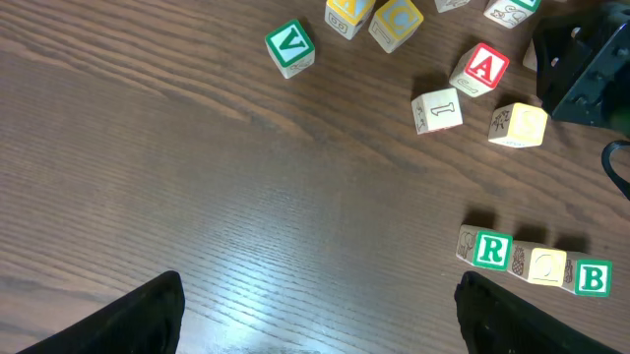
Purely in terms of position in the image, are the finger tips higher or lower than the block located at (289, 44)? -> lower
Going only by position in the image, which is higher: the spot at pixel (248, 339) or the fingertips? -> the fingertips
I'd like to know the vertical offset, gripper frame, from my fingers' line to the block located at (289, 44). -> 56 millimeters up
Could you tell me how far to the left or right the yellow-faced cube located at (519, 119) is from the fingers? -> 164 millimeters to the right
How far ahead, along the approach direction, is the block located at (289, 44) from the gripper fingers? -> 202 millimeters
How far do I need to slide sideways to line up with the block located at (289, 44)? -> 21 millimeters to the left
